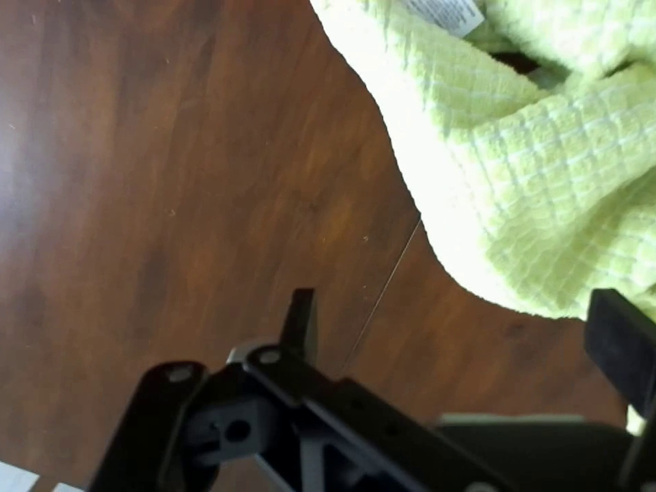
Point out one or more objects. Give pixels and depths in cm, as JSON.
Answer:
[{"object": "towel", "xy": [588, 178], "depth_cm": 20.7}]

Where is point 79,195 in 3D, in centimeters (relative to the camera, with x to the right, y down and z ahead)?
(-16.0, -3.2, 33.5)

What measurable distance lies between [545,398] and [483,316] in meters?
0.08

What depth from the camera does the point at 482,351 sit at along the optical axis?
0.34 m

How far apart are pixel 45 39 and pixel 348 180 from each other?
185 mm

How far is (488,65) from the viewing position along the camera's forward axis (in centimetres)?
21.4

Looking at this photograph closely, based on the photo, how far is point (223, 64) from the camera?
0.28 m

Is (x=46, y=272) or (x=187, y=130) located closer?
(x=187, y=130)

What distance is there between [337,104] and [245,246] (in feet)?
0.37

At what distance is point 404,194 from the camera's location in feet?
0.97

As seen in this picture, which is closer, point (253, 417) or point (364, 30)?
point (253, 417)

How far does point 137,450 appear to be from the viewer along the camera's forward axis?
88mm

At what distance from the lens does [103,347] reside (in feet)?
1.31

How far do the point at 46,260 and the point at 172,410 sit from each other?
31.7 centimetres

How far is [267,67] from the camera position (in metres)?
0.27

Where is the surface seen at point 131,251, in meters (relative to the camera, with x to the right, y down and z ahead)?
(-0.133, 0.004, 0.350)

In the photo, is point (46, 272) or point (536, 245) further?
point (46, 272)

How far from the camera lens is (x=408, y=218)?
0.30m
